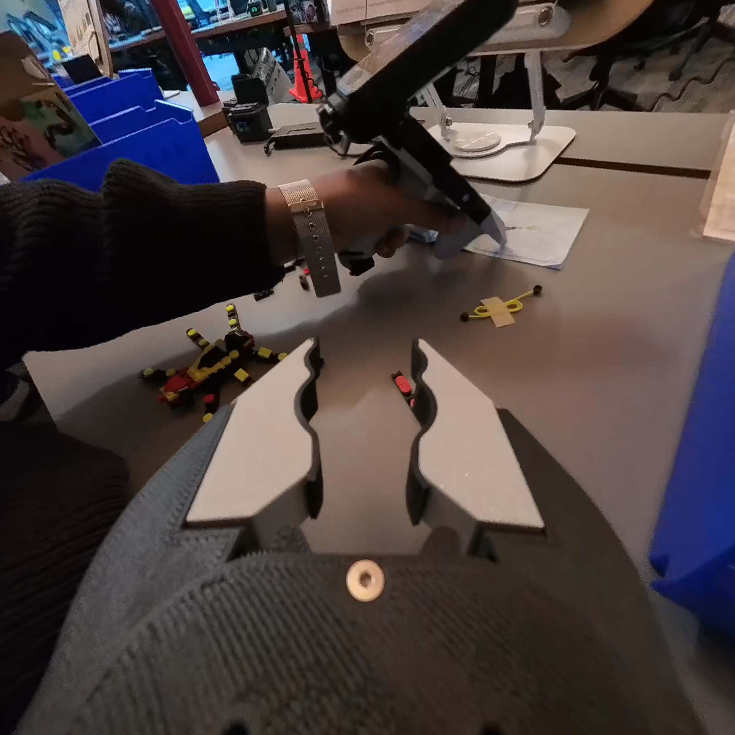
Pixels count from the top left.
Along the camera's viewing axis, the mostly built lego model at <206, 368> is 255 millimeters out.
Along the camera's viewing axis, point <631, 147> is 381 millimeters out.
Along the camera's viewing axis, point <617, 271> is 266 millimeters out.
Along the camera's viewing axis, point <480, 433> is 83 millimeters out.
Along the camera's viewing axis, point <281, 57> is 3066 millimeters out.
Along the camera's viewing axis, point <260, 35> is 2012 millimeters out.
